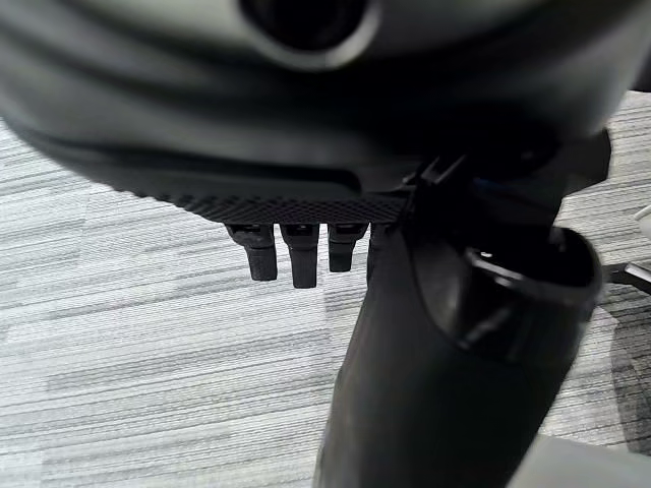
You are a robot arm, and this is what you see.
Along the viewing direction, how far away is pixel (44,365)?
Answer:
55.1 centimetres.
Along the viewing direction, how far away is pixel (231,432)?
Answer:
49.4 centimetres.
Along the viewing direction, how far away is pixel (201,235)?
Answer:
59.1 centimetres.
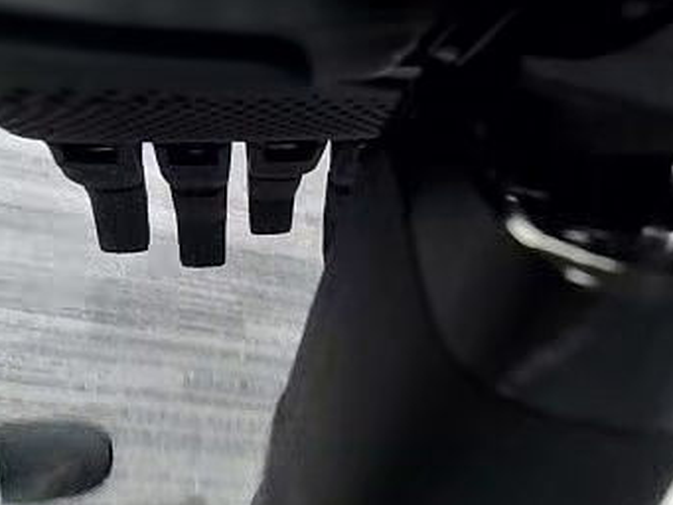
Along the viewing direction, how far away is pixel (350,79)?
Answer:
6.7 centimetres.
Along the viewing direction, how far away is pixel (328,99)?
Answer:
7.4 centimetres.
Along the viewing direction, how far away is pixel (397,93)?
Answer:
7.1 centimetres.
